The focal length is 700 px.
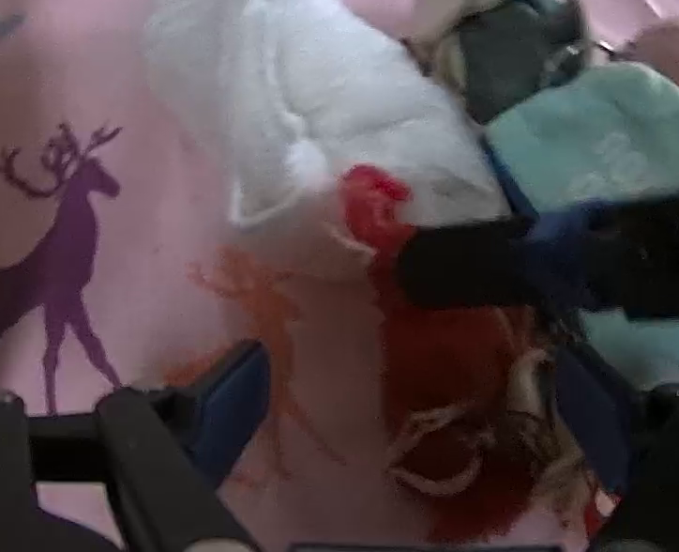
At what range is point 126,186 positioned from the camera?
221 mm

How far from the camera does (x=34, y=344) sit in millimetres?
192

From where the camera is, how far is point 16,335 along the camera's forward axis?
0.19m

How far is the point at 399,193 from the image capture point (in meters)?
0.18

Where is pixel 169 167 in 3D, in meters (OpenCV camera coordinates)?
(-0.057, -0.035, 0.227)

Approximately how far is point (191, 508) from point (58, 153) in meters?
0.19

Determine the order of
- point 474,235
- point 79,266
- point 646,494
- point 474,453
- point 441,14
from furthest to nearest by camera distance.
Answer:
point 441,14 > point 79,266 > point 474,453 > point 474,235 > point 646,494

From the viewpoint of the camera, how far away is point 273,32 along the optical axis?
0.595ft

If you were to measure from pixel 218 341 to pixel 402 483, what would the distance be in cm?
6.7

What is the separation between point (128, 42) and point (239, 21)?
0.317 feet

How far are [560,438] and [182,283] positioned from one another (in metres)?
0.12

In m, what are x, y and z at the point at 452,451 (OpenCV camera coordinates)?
(0.028, 0.046, 0.176)

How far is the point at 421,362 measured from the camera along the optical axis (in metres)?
0.18

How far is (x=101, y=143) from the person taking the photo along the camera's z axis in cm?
22.7

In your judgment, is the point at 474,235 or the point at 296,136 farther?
the point at 296,136

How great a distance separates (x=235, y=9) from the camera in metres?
0.18

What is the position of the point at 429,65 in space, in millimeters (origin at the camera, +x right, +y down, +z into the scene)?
(33, -78, 251)

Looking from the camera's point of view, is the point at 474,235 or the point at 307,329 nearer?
the point at 474,235

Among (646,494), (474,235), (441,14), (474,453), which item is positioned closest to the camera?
(646,494)

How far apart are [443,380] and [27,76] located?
19.1 centimetres

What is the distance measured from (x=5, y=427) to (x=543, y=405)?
0.13 m

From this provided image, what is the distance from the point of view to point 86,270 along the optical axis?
0.21 meters

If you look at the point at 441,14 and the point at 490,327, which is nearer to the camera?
the point at 490,327
